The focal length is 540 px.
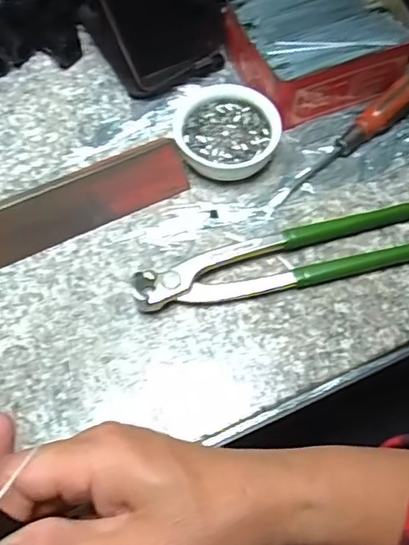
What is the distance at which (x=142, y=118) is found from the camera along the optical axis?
0.416 m

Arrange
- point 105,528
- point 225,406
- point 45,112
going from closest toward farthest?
point 105,528
point 225,406
point 45,112

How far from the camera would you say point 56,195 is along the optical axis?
36.3 cm

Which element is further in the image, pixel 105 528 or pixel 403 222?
pixel 403 222

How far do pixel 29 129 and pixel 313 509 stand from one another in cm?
33.6

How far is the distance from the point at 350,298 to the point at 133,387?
150 millimetres

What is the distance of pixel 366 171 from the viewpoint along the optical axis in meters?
0.394

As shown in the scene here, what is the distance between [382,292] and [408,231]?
53 mm

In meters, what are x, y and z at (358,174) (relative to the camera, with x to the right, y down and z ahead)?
(0.113, -0.071, 0.393)

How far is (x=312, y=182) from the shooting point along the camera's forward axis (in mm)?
387

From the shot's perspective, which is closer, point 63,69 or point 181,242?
point 181,242

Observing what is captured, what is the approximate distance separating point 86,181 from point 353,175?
0.189 metres

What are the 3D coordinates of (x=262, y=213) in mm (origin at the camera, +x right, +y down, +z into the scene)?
(41, -41, 379)

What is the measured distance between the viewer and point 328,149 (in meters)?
0.402

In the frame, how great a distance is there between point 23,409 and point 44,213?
0.128 metres

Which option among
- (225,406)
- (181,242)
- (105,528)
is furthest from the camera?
(181,242)

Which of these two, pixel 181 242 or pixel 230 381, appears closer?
pixel 230 381

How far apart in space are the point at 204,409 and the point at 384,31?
12.13 inches

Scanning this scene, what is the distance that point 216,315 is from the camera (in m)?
0.344

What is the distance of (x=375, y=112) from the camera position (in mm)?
390

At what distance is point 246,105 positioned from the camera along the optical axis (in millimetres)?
403

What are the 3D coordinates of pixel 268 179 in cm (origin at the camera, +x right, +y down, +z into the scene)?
(4.7, -6.6, 39.0)

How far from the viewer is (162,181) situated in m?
0.380
